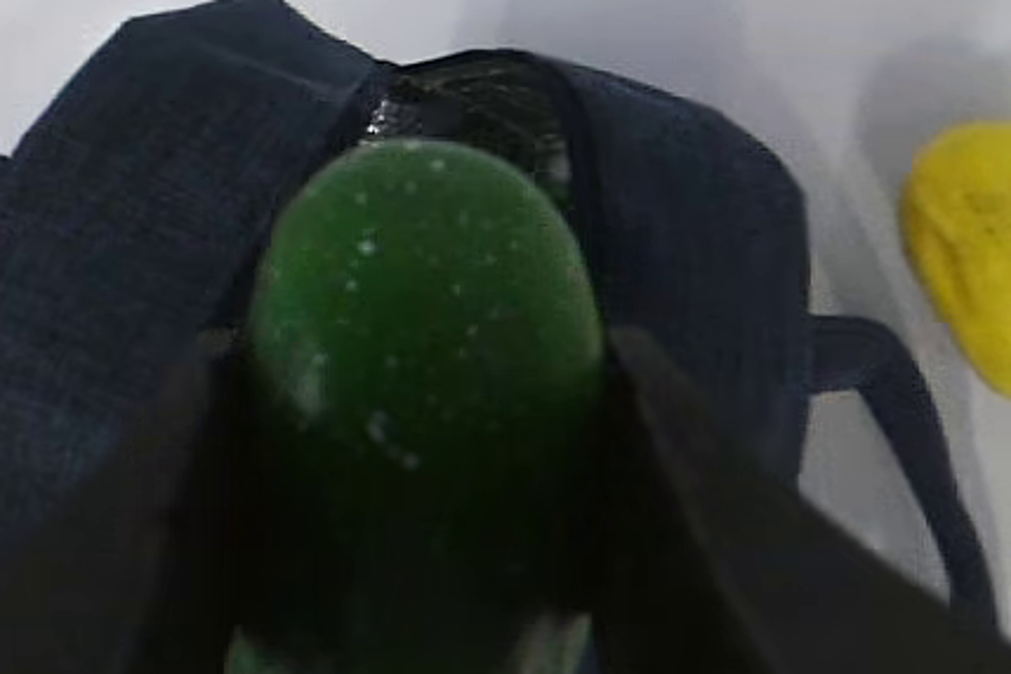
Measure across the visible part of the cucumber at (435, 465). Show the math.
Actual size: about 3.0 cm
Opposite edges: (252, 451), (585, 477)
Apparent size = sqrt((585 - 252)^2 + (477 - 451)^2) = 334 px
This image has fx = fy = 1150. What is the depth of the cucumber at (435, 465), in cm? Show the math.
Distance from the camera = focal length * actual size / apparent size = 1150 * 3.0 / 334 = 10.3 cm
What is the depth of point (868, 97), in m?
0.327
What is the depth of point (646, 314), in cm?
20.6
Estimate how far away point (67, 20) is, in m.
0.659
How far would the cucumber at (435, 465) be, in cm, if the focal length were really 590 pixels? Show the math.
Distance from the camera = focal length * actual size / apparent size = 590 * 3.0 / 334 = 5.3 cm
